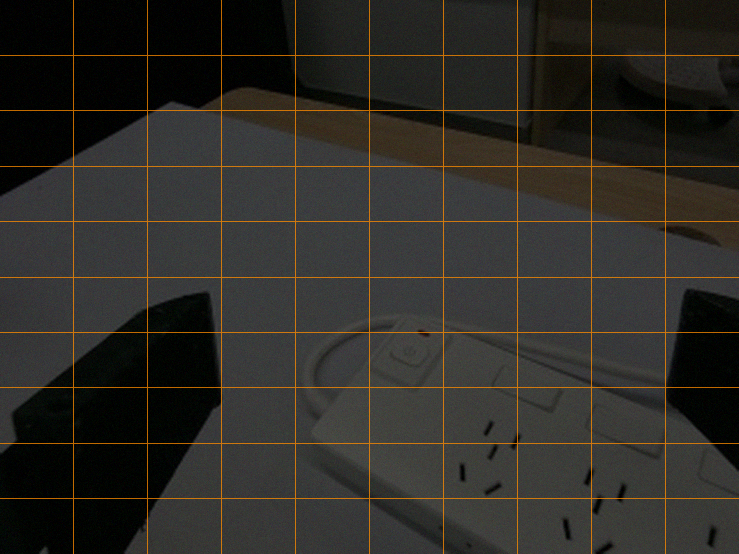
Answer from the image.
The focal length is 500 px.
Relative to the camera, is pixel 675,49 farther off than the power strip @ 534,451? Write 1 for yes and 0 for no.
1
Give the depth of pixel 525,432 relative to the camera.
211mm
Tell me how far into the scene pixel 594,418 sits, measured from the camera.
209mm
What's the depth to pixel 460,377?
236mm
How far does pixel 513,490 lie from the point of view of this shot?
195mm
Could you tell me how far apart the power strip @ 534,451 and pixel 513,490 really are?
19mm
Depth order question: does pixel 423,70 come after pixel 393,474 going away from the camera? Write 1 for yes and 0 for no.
1
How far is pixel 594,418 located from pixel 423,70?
1527mm
